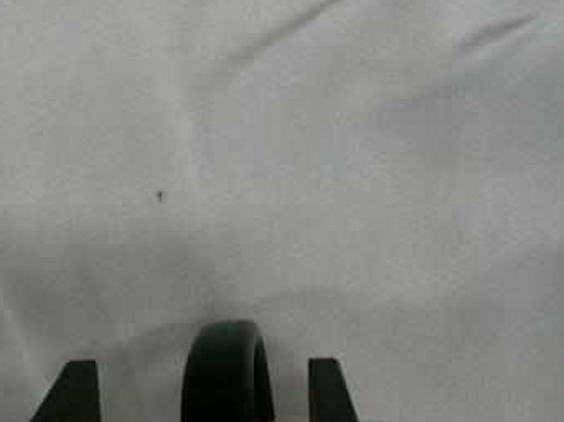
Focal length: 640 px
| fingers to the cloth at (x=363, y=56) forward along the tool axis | 4.7 cm |
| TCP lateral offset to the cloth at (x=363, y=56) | right by 4.9 cm |
